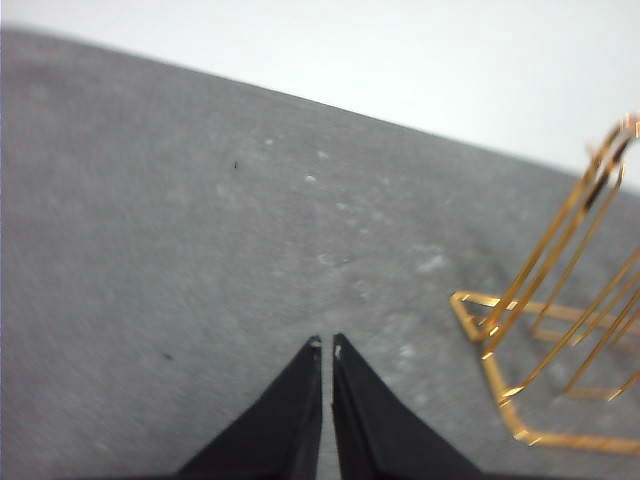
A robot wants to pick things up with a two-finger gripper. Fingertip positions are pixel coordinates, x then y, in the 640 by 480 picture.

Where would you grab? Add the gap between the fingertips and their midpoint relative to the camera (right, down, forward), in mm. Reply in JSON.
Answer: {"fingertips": [[553, 313], [583, 367]], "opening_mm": 51, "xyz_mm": [171, 70, 326]}

